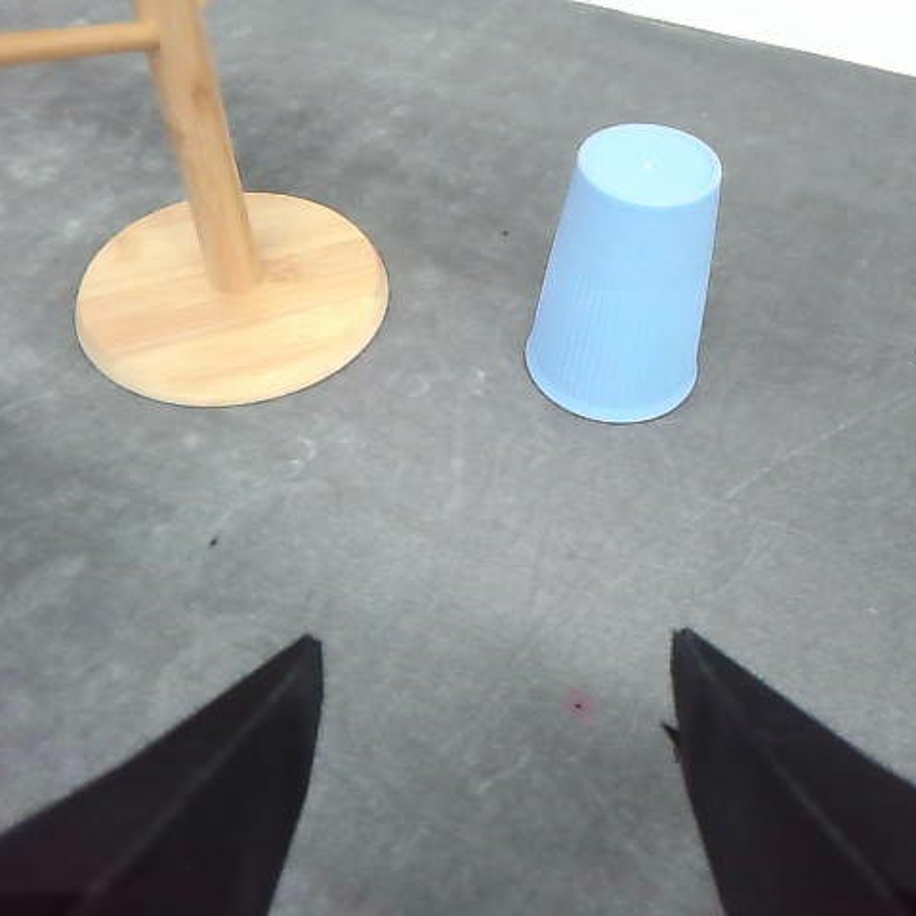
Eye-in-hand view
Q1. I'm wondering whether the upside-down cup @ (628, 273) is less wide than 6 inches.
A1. yes

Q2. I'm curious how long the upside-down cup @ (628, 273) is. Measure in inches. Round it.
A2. 5

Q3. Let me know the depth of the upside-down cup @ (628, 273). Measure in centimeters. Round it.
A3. 34

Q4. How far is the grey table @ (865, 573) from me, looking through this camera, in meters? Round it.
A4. 0.35

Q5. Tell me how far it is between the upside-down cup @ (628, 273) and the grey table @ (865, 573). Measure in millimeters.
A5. 154

